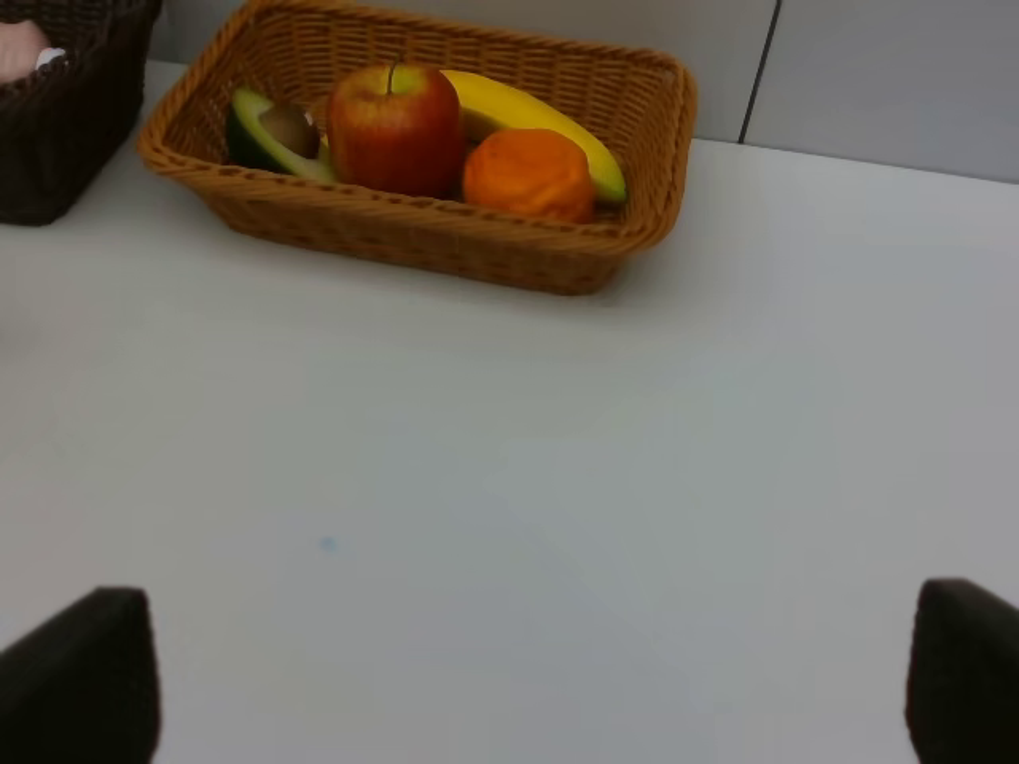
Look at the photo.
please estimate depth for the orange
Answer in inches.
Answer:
I'd say 20.6 inches.
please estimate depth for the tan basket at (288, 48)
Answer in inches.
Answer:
I'd say 24.8 inches.
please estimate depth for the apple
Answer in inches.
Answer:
I'd say 20.7 inches.
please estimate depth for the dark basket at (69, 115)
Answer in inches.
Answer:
I'd say 21.2 inches.
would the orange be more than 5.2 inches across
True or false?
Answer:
false
